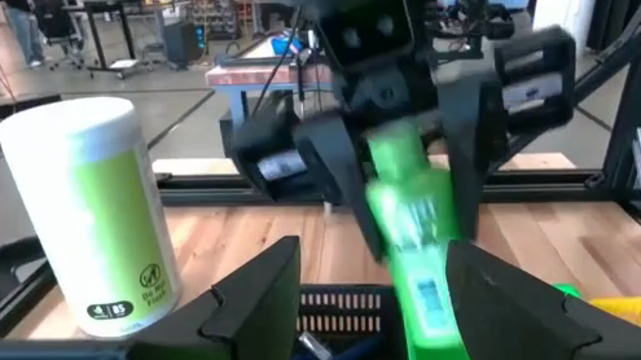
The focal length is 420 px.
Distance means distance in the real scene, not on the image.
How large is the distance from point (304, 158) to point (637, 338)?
0.596 ft

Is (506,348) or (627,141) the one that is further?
(627,141)

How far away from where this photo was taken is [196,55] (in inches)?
209.17

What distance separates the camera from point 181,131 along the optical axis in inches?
140.24

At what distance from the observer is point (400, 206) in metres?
0.174

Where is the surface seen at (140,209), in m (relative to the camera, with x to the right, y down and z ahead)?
(-0.163, 0.027, 0.386)

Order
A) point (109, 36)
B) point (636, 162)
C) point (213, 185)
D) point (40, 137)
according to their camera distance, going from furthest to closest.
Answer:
1. point (109, 36)
2. point (213, 185)
3. point (636, 162)
4. point (40, 137)

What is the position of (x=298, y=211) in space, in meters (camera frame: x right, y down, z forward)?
(-0.032, 0.047, 0.626)

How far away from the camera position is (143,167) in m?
0.386

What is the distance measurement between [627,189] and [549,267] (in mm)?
223

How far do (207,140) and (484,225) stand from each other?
301.4 cm

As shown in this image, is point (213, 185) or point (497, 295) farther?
point (213, 185)

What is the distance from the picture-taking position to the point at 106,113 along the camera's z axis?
36.2cm

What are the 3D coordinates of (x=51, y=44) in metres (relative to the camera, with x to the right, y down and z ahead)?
(-3.158, -1.587, 5.040)

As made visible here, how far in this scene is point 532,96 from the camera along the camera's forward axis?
0.215 metres

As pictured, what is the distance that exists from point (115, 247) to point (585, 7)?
217.50 inches

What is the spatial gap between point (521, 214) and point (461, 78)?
449 mm

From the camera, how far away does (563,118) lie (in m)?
0.225

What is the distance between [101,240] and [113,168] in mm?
66

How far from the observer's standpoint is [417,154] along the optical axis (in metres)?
0.179

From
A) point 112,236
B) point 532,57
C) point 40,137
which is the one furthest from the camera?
point 112,236

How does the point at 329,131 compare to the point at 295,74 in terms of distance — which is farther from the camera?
the point at 295,74

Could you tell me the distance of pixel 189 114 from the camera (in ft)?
13.002
